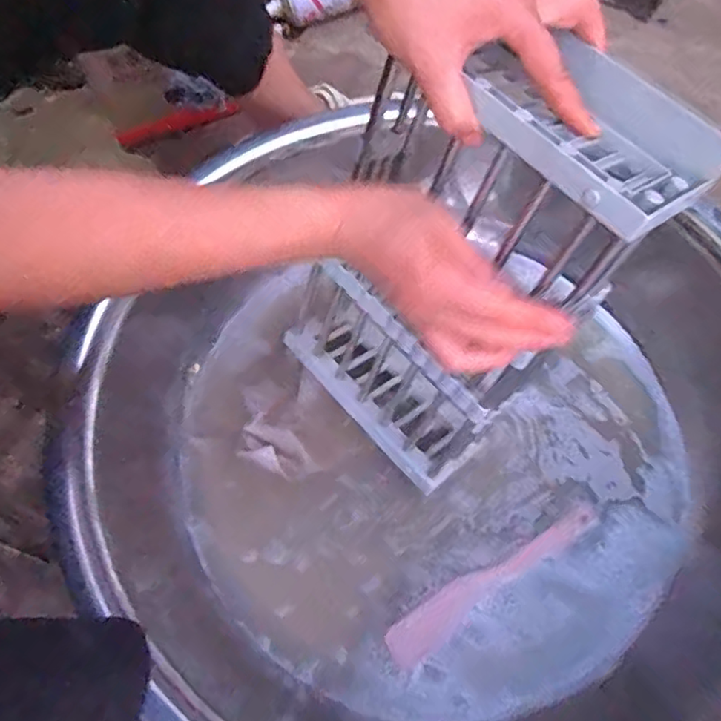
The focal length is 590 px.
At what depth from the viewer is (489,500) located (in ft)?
1.834

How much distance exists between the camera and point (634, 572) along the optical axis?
52.8 centimetres

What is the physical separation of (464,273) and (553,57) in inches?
4.97

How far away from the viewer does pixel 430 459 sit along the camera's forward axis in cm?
54.6

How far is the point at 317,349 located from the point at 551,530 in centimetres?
27.9

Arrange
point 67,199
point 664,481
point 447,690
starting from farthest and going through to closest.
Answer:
point 664,481, point 447,690, point 67,199

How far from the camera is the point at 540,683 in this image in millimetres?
497

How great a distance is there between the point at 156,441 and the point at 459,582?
0.313 meters

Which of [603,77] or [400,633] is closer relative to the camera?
[603,77]

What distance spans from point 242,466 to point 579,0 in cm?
46.3

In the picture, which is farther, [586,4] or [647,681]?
[647,681]

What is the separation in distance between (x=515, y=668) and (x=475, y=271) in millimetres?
357

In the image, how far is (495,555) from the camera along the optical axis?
53.6 centimetres

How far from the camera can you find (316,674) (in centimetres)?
49.7

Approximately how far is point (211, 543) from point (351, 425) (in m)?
0.170

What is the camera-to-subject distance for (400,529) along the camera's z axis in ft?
1.798

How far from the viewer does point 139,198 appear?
0.337 metres

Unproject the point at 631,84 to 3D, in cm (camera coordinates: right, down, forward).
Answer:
(15.8, -16.1, 34.3)

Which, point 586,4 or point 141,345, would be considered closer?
point 586,4

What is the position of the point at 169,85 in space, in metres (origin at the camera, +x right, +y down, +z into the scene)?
(-0.231, -0.333, 0.712)

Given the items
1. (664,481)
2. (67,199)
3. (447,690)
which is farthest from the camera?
(664,481)

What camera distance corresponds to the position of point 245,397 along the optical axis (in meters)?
0.607

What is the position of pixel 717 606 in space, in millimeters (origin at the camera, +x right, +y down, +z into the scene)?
(352, 242, 579)
